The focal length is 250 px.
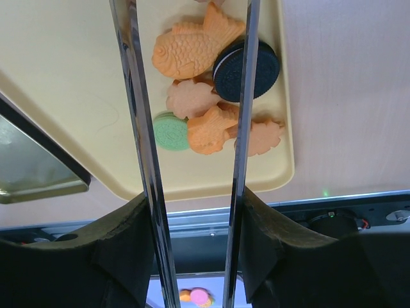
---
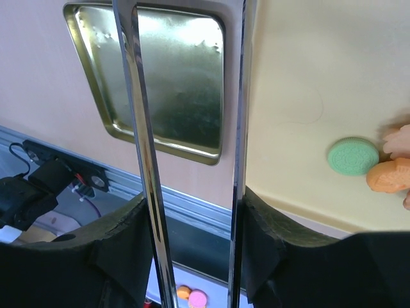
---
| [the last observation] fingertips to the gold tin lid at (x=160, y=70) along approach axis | 16 centimetres |
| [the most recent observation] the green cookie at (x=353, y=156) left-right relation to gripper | right |
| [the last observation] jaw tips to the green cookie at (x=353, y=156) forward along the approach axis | 7 centimetres |
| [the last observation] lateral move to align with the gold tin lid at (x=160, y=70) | 4 centimetres left |
